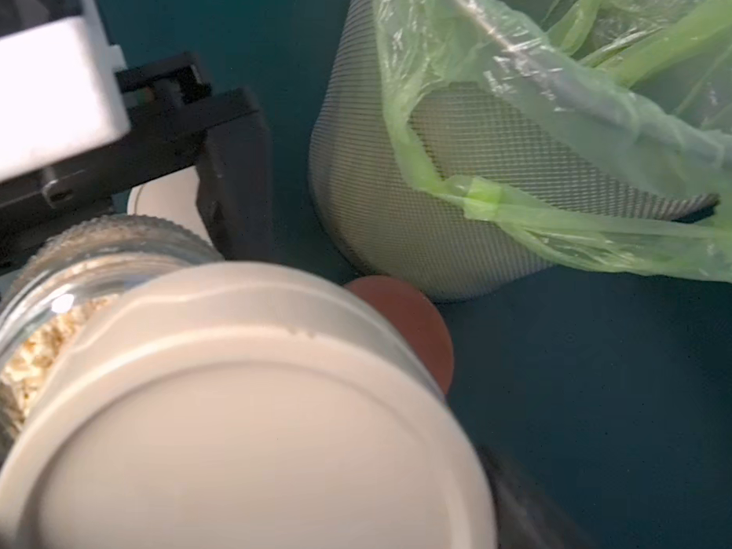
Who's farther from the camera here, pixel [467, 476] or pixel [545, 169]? Pixel [545, 169].
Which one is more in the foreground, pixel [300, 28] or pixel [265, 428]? Pixel [265, 428].
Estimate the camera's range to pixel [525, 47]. Roughly 201 millimeters.
